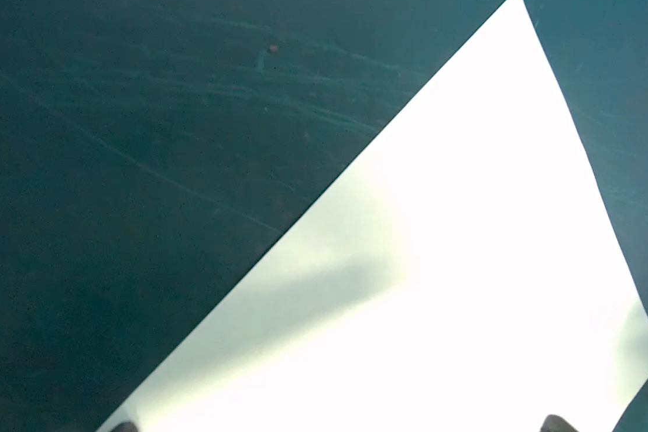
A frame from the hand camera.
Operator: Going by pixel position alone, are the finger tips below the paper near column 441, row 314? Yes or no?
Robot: Yes
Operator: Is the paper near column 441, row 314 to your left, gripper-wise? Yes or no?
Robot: No
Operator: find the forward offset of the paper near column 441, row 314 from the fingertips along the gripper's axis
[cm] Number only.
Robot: 4.3
